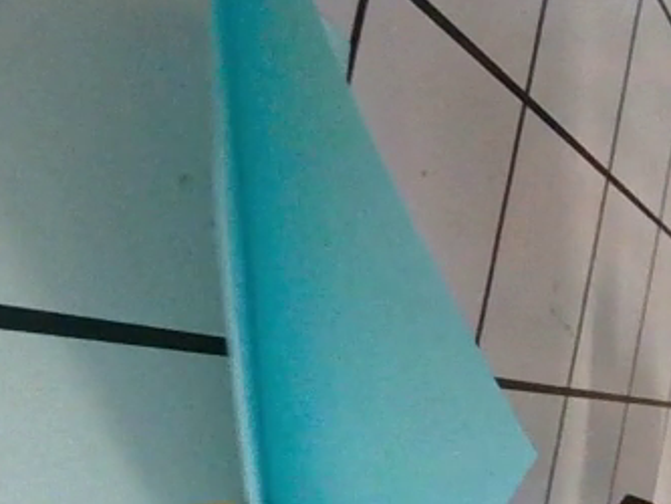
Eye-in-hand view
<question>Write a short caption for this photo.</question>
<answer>A close-up of a folded light-blue paper in front of a pale surface crossed by dark lines.</answer>
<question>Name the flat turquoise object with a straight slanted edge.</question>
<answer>a piece of folded paper</answer>
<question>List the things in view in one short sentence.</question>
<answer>There is a folded light-blue paper, a pale tiled surface with dark lines, and part of a dark object in the bottom-right corner.</answer>
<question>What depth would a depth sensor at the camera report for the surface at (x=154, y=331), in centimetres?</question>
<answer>15.8 cm</answer>
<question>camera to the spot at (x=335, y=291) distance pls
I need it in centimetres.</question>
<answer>14.3 cm</answer>
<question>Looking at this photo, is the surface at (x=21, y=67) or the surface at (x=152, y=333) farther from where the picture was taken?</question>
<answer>the surface at (x=152, y=333)</answer>
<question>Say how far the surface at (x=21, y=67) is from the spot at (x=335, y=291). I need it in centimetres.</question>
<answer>6.3 cm</answer>
